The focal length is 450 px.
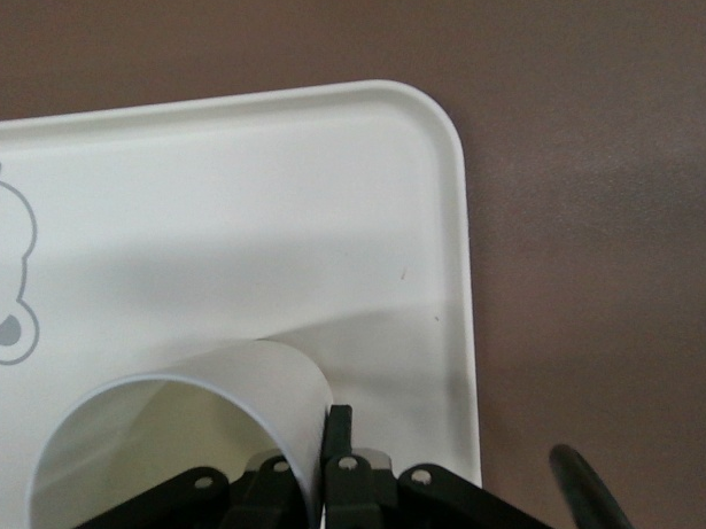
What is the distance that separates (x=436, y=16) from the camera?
0.18m

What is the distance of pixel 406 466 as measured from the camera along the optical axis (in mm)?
187

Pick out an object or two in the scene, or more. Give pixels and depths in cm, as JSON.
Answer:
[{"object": "cup", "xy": [271, 379], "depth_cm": 14.1}, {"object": "tray", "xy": [271, 185], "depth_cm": 18.4}]

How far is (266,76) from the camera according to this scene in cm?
18.4

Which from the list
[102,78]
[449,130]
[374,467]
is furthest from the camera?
[102,78]

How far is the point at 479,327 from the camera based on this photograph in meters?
0.18

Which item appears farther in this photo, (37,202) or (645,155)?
(37,202)

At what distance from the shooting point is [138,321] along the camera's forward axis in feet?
0.64

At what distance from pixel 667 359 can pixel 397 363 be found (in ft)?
0.36

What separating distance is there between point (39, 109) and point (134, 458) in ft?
0.51

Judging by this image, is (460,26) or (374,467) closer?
(374,467)

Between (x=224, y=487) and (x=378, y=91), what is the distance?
14.2cm

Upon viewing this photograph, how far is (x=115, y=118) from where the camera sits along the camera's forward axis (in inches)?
7.07

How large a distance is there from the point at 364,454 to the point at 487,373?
7.3cm

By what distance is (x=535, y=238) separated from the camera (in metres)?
0.18

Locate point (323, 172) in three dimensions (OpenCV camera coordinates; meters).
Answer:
(-0.012, -0.037, 0.181)

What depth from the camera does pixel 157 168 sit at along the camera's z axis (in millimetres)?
188

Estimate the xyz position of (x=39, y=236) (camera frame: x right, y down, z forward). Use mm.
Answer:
(-139, -12, 195)
